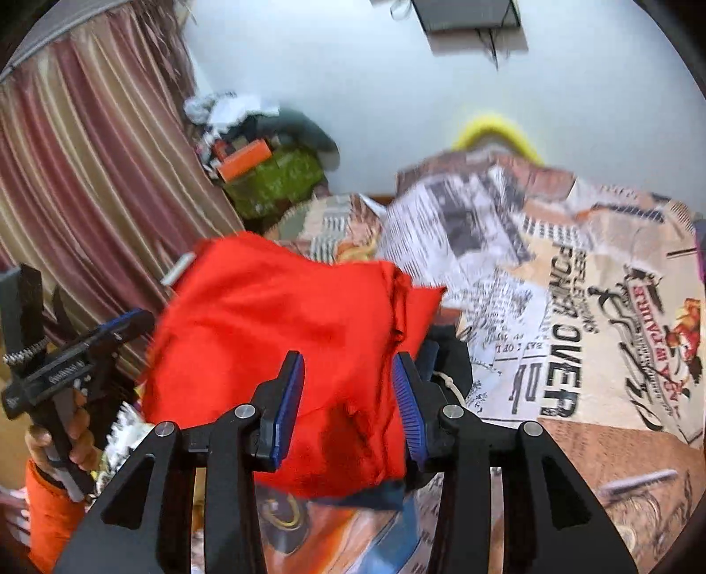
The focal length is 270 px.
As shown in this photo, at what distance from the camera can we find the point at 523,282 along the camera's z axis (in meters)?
0.320

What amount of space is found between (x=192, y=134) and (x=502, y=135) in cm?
174.8

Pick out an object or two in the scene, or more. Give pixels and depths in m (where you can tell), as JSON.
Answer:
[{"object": "red garment", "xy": [282, 345]}, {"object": "dark garment", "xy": [446, 353], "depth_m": 0.304}]

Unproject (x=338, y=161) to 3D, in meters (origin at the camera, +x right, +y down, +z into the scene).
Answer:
(-0.082, -0.752, 1.506)

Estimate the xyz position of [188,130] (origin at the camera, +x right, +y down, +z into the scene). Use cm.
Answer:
(-102.9, -100.2, 127.9)

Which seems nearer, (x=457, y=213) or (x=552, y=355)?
(x=552, y=355)

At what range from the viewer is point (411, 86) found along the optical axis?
98.0cm

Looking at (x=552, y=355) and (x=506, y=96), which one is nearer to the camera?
(x=552, y=355)

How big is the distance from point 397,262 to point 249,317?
0.971ft

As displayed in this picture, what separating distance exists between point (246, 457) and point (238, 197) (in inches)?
64.71

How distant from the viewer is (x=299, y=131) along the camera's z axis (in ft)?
4.110

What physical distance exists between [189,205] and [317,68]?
105.6cm

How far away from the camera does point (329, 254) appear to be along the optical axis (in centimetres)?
80.3

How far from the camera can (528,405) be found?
0.215 m

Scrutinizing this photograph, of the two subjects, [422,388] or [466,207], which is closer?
[422,388]

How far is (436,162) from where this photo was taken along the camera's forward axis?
504 mm

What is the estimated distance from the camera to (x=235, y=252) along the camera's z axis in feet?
0.796

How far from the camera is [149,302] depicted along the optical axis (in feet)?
4.041
